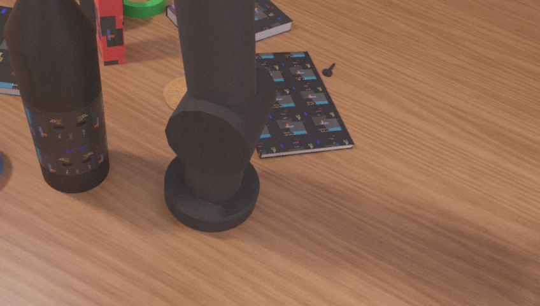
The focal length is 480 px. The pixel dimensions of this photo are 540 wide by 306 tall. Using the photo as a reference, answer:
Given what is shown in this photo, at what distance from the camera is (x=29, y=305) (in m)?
0.546

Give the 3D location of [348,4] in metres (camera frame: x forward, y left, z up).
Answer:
(1.087, -0.177, 0.334)

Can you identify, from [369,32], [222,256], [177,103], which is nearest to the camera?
[222,256]

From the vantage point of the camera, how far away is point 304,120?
31.67 inches

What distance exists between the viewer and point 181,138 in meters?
0.534

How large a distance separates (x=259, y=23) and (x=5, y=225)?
0.568 m

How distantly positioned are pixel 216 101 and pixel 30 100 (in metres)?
0.205

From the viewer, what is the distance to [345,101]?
2.863 feet

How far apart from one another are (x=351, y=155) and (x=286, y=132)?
0.371ft

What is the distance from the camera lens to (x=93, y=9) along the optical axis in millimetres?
824

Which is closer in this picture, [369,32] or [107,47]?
[107,47]

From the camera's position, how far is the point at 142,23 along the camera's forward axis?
0.905 m

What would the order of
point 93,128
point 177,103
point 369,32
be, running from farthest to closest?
1. point 369,32
2. point 177,103
3. point 93,128

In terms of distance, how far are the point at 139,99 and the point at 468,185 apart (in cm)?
55.5

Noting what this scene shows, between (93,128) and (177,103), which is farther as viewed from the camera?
(177,103)

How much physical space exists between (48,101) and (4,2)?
0.479 meters

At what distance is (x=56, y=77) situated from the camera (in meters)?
0.496

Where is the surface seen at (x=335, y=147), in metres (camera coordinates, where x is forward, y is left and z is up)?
(0.787, -0.106, 0.009)

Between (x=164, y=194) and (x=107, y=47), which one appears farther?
(x=107, y=47)

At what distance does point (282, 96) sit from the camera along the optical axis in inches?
32.78

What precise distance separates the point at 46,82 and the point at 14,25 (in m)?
0.061

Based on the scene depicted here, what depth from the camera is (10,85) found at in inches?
28.69

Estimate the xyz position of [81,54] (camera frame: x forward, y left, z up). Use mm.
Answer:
(494, 193, 101)
